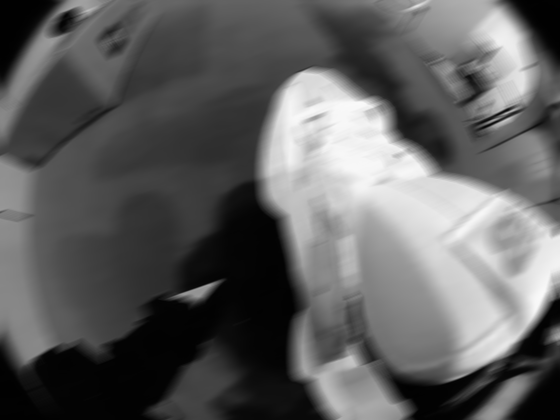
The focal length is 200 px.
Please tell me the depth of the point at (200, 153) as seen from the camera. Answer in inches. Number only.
6.7
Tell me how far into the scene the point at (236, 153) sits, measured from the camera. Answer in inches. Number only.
6.8
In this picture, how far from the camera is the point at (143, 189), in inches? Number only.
6.3
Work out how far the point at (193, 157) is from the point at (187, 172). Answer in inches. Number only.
0.6
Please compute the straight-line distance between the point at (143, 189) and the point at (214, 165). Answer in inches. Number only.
3.1
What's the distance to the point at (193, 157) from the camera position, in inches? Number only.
6.6
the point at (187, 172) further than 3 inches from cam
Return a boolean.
True
